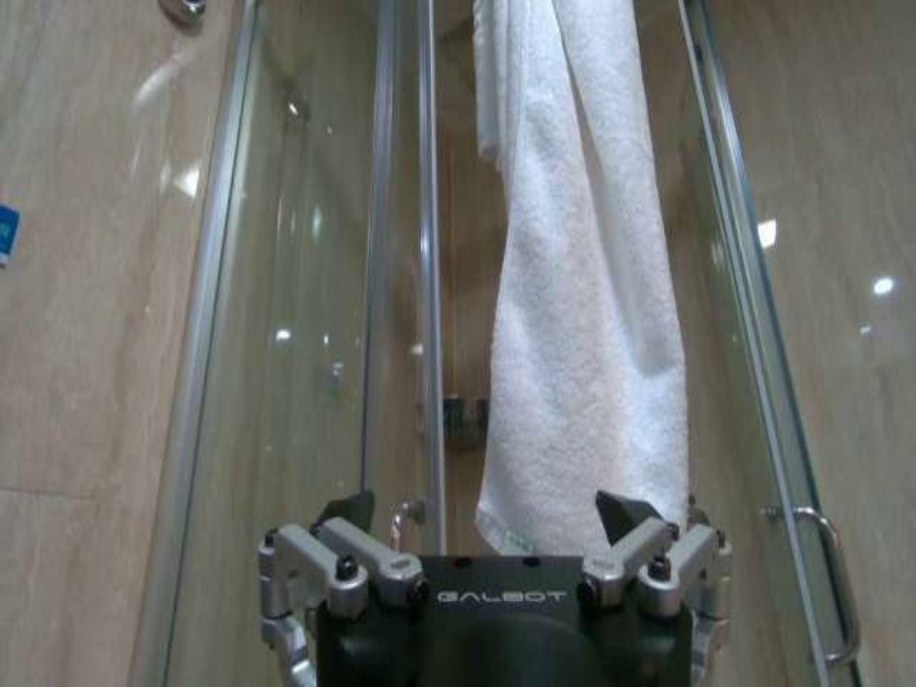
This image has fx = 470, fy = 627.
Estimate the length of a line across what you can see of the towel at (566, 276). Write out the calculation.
True size ≈ 16.1 cm
Edges: (501, 277), (669, 276)
Size in pixels = √((669 - 501)² + (277 - 276)²) = 168 px
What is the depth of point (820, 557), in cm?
63.1
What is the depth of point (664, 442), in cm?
42.0
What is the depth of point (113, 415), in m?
0.677
